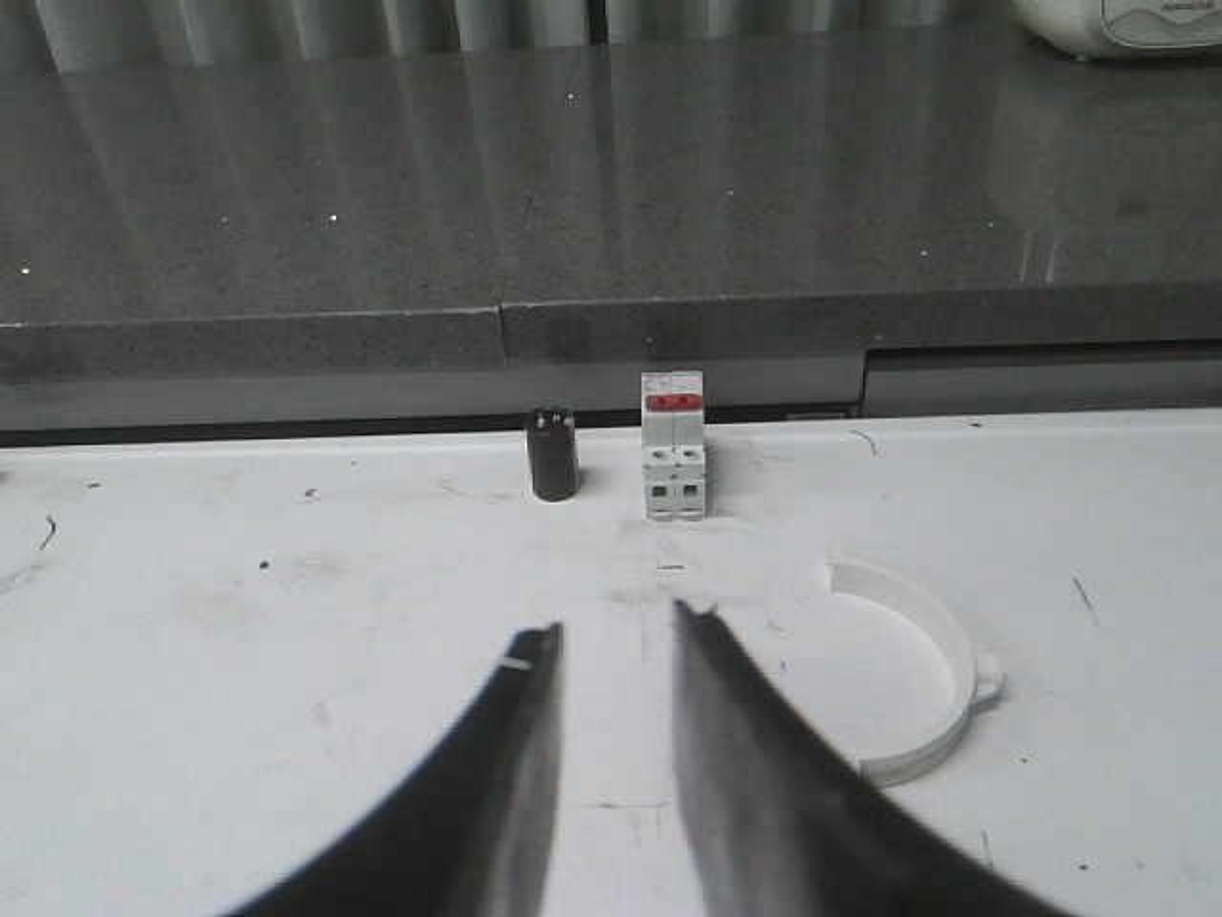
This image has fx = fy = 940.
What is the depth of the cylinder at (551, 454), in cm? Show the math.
True size ≈ 5.9 cm
Opposite edges: (547, 407), (556, 502)
Apparent size = sqrt((556 - 547)^2 + (502 - 407)^2) = 95 px
Depth = focal length * true size / apparent size = 940 * 5.9 / 95 = 58.4 cm
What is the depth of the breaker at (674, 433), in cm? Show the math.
True size ≈ 8.5 cm
Opposite edges: (674, 371), (674, 518)
Apparent size = 518 - 371 = 147 px
Depth = focal length * true size / apparent size = 940 * 8.5 / 147 = 54.4 cm
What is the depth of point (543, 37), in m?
1.120
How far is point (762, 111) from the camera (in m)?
0.834
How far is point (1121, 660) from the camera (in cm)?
44.6
